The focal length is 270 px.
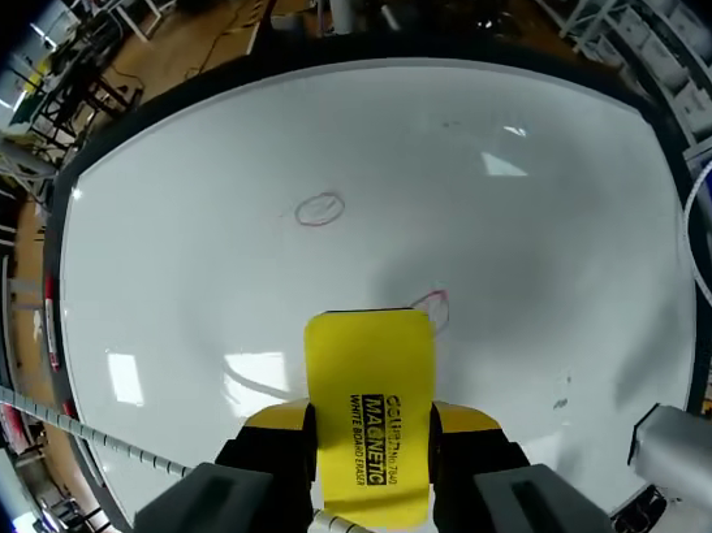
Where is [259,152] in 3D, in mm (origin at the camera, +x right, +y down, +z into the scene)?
(-79, -94, 202)

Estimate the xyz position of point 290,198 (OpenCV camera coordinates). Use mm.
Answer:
(-48, -50, 194)

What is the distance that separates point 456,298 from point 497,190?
0.299ft

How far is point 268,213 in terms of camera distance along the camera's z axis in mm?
193

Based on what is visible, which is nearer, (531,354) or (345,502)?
(345,502)

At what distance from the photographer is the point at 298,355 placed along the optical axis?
0.583ft

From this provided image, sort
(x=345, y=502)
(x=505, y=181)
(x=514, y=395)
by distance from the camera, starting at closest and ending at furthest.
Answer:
(x=345, y=502)
(x=514, y=395)
(x=505, y=181)

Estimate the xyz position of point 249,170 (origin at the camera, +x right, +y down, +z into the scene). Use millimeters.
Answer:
(-86, -78, 200)

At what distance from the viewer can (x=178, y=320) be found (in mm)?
187

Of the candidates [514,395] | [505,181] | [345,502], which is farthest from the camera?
[505,181]

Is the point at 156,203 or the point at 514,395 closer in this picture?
the point at 514,395

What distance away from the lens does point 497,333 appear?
0.171 meters

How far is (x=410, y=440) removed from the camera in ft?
0.281

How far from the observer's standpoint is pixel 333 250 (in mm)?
186

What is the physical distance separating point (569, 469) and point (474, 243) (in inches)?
9.58

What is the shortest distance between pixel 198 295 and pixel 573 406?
12.79 inches

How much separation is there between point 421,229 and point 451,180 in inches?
1.84

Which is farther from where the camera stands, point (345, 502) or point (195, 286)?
point (195, 286)

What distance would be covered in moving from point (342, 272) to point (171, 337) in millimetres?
155

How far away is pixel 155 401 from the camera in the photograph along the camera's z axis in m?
0.178

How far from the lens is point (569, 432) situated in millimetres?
152

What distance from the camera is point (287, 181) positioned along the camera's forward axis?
0.196 m

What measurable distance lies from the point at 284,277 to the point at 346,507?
0.480 feet
